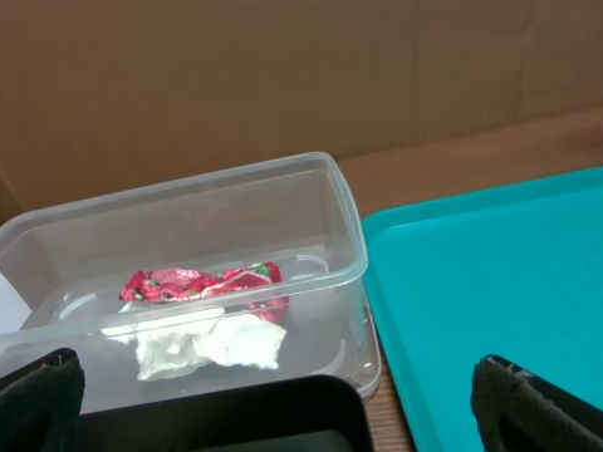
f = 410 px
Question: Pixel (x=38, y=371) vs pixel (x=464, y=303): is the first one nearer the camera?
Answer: yes

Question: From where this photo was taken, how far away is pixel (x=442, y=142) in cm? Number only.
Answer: 60

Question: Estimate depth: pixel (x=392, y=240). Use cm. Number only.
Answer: 42

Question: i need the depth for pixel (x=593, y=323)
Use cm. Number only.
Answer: 29

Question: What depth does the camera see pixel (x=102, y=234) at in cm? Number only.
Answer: 39

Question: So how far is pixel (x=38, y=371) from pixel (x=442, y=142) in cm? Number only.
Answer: 60

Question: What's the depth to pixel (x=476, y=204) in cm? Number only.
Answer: 43

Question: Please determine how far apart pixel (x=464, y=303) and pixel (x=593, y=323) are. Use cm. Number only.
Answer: 8

